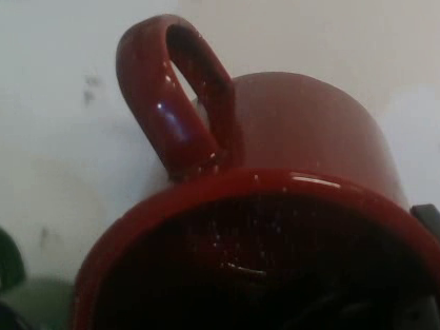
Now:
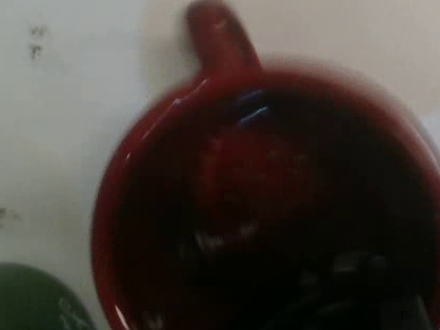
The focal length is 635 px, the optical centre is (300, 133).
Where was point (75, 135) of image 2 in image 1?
[115, 169]
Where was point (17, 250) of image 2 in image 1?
[55, 268]
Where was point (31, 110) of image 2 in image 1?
[80, 146]
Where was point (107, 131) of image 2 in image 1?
[143, 167]
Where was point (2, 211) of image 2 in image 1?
[45, 233]
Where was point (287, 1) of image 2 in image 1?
[303, 66]
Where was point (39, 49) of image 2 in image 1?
[92, 95]
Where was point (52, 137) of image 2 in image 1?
[95, 170]
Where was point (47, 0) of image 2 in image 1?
[103, 56]
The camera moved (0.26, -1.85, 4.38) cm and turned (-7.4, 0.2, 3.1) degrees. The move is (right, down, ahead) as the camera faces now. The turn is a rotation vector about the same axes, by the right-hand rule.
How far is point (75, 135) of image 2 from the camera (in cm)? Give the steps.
Same point in image 1: (115, 169)
Lens distortion: small
Without the rotation = (115, 169) rotated by (7.4, -0.2, -3.1) degrees = (113, 97)
Parallax in x = 113 - 75 = 38 px
Pixels from centre = 113 - 300 = -187 px
Depth = (focal length · move right - pixels from centre · move ahead) / parallax = (635 · 0.26 - (-187) · 4.38) / 38 = (165.1 - (-819.06)) / 38 = 984.16 / 38 = 25.9 cm
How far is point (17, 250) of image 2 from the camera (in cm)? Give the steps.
Same point in image 1: (55, 268)
Lens distortion: small
Without the rotation = (55, 268) rotated by (7.4, -0.2, -3.1) degrees = (63, 197)
Parallax in y = 197 - 250 = -53 px
Pixels from centre = 197 - 133 = 64 px
Depth = (focal length · move down - pixels from centre · move ahead) / parallax = (635 · (-1.85) - 64 · 4.38) / (-53) = (-1174.75 - 280.32) / (-53) = -1455.07 / (-53) = 27.5 cm
